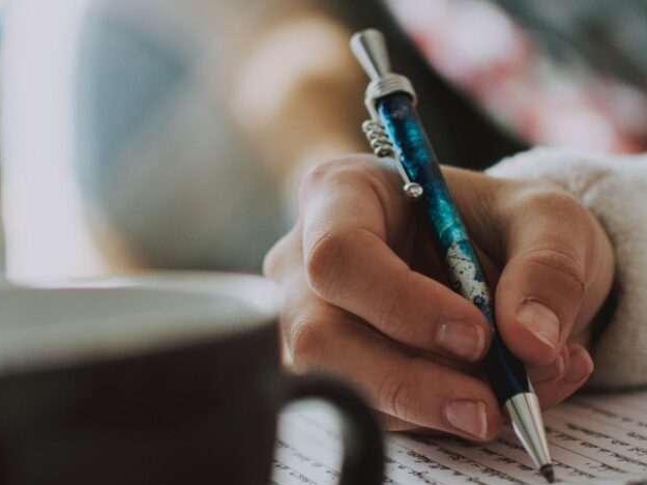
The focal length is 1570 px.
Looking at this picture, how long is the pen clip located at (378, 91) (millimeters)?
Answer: 49 mm.
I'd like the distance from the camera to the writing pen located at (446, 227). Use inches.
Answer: 17 in.
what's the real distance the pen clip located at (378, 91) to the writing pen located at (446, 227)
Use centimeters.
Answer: 5 cm.
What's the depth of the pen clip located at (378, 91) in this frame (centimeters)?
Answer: 44 cm.
